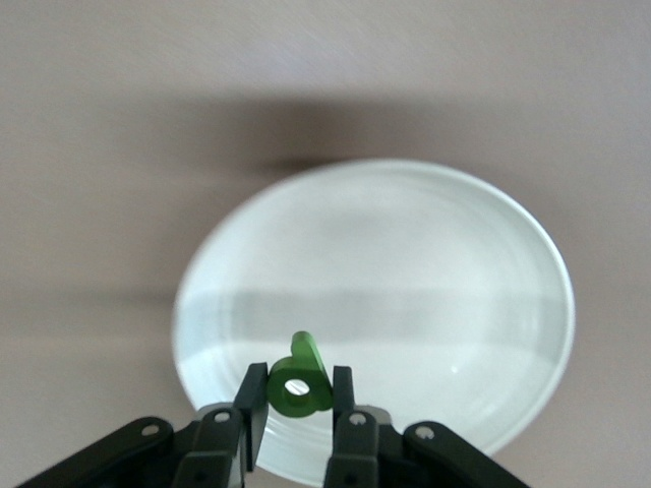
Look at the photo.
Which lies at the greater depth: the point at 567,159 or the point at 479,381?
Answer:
point at 479,381
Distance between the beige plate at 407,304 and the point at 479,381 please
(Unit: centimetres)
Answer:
6.8
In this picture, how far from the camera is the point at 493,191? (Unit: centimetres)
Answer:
16.9
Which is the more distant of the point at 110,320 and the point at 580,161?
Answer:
point at 110,320
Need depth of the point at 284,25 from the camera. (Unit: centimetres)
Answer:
16.5
